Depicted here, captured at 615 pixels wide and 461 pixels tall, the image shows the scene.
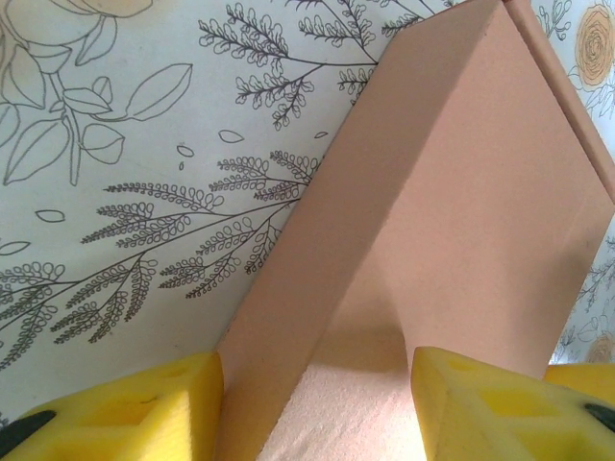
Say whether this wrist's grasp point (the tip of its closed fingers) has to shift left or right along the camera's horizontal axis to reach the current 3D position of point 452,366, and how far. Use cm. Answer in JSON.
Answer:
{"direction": "right", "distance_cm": 2.8}

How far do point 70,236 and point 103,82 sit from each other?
3.7 cm

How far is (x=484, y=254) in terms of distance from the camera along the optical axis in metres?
0.102

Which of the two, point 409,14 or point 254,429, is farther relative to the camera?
point 409,14

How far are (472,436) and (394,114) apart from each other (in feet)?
0.249

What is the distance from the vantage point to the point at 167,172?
0.319ft

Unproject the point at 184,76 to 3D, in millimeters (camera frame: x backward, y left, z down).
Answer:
(-96, 32, -40)

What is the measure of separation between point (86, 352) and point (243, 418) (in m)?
0.045

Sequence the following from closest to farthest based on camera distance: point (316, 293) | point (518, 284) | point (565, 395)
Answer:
1. point (565, 395)
2. point (316, 293)
3. point (518, 284)

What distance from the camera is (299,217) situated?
0.369 feet

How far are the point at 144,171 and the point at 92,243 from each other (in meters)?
0.022

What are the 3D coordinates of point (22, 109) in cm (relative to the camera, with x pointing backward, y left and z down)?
(-8.1, 6.3, -2.6)

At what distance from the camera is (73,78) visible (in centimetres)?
8.4

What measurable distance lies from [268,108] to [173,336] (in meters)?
0.071

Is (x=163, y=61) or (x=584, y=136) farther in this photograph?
(x=584, y=136)

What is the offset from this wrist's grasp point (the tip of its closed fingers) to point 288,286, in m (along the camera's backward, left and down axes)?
(-0.003, 0.007, -0.020)

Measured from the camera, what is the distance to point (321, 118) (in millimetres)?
118

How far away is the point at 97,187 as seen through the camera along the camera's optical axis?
0.295ft

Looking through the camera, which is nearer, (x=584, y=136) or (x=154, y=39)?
(x=154, y=39)

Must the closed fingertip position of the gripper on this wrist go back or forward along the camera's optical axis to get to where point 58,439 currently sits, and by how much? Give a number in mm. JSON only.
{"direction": "back", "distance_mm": 36}

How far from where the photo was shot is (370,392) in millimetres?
88

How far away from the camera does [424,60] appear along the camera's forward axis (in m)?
0.102

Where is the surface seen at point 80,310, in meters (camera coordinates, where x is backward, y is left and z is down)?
(-0.092, 0.057, 0.020)

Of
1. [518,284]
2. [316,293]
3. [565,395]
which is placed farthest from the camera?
[518,284]

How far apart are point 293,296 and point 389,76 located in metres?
0.071

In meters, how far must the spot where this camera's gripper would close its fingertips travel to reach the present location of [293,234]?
0.037

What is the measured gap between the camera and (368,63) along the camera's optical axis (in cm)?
12.3
